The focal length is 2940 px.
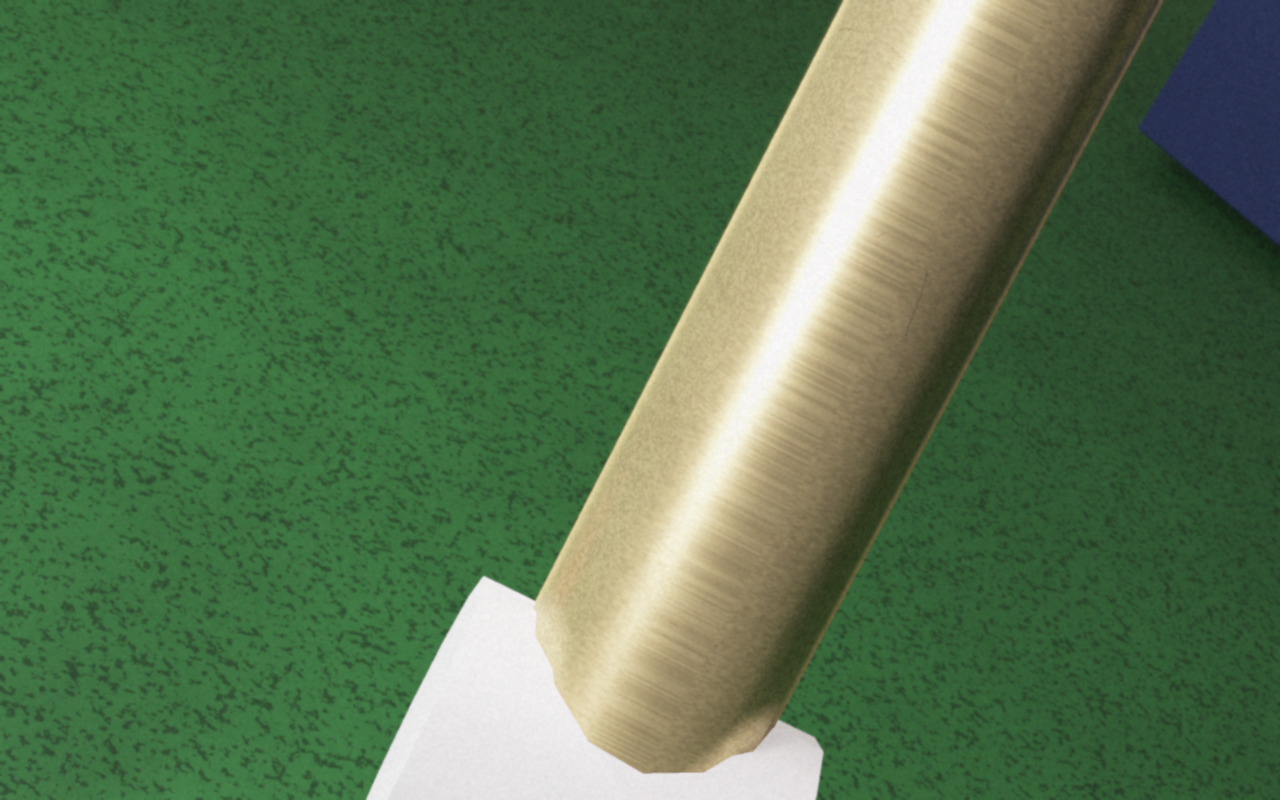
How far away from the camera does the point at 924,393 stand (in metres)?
0.467

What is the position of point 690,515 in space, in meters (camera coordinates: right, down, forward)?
(0.008, 0.018, 0.466)

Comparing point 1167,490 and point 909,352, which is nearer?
point 909,352

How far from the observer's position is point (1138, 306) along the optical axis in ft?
4.378

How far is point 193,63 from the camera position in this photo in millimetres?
1112

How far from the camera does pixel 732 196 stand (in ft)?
4.046

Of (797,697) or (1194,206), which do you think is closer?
(797,697)

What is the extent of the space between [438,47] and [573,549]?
76.3 centimetres

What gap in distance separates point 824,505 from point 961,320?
3.6cm

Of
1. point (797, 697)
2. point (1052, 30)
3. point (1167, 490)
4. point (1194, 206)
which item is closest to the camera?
point (1052, 30)

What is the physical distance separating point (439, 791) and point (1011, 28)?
0.489 feet

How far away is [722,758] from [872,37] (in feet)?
0.389

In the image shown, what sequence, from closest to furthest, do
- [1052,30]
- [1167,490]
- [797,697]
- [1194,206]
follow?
[1052,30], [797,697], [1167,490], [1194,206]

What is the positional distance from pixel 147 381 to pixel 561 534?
142mm

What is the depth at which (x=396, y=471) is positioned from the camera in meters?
0.941

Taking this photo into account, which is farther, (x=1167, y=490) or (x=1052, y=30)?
(x=1167, y=490)

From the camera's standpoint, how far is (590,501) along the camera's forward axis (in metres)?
0.486

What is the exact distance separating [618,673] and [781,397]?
52 mm

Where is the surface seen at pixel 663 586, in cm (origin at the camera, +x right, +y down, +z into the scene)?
(0.4, 3.0, 46.8)

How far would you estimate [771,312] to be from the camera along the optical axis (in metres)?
0.461

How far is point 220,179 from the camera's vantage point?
3.435ft

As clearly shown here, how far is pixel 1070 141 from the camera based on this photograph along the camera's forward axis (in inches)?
18.15

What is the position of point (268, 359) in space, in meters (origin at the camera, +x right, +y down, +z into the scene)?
(-0.121, -0.013, 0.962)
